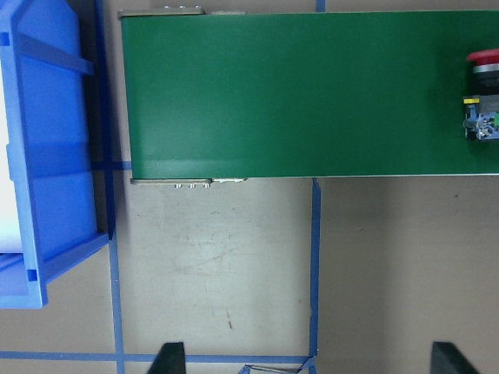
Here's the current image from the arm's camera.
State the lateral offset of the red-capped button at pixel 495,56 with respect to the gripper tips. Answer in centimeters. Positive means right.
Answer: 17.8
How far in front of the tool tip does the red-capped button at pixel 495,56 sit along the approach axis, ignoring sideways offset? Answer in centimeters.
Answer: 21.9
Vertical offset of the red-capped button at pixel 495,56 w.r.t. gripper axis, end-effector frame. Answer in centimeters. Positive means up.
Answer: 16.7
